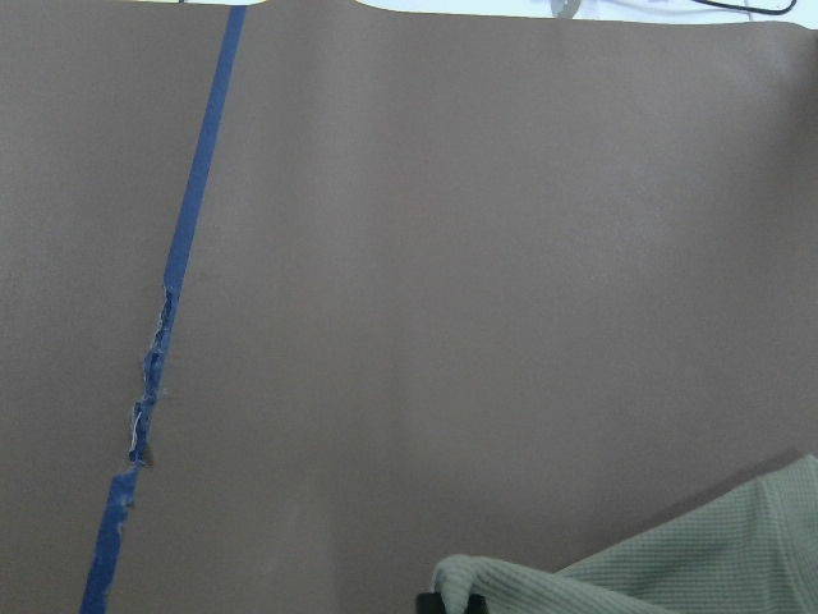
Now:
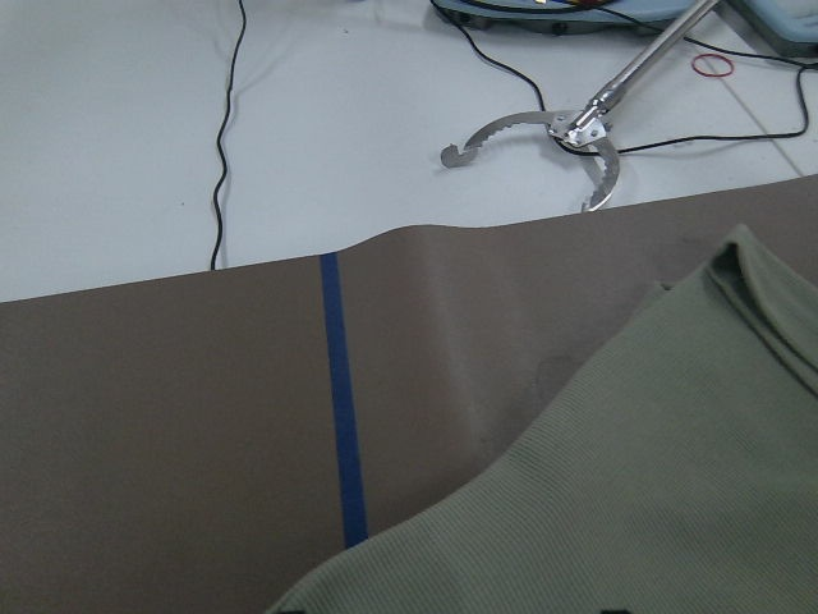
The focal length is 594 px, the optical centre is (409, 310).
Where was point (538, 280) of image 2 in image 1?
[420, 66]
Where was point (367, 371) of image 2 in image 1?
[239, 109]
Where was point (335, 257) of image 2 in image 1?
[244, 11]
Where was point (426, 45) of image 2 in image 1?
out of view
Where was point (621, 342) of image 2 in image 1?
[469, 131]
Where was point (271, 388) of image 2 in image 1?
[154, 106]
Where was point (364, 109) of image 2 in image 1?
out of view
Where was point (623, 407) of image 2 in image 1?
[444, 181]
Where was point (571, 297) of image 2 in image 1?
[443, 86]
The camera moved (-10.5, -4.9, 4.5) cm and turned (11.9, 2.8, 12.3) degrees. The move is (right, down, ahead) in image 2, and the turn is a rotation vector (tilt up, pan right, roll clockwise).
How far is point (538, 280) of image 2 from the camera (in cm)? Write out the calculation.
In image 1: (420, 66)
Lens distortion: small
With the camera's turn undone = (420, 66) rotated by (-11.9, -2.8, -12.3) degrees = (355, 205)
Disparity in x = 355 − 538 = -183 px
Pixels from centre = 355 − 409 = -54 px
Depth = (focal length × move right − pixels from centre × move ahead) / disparity = (594 × (-10.5) − (-54) × 4.5) / (-183) = (-6237 − (-243)) / (-183) = -5994 / (-183) = 32.8 cm
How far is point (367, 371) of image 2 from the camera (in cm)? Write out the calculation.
In image 1: (239, 109)
Lens distortion: small
With the camera's turn undone = (239, 109) rotated by (-11.9, -2.8, -12.3) degrees = (190, 278)
Disparity in x = 190 − 367 = -177 px
Pixels from centre = 190 − 409 = -219 px
Depth = (focal length × move right − pixels from centre × move ahead) / disparity = (594 × (-10.5) − (-219) × 4.5) / (-177) = (-6237 − (-985.5)) / (-177) = -5251.5 / (-177) = 29.7 cm
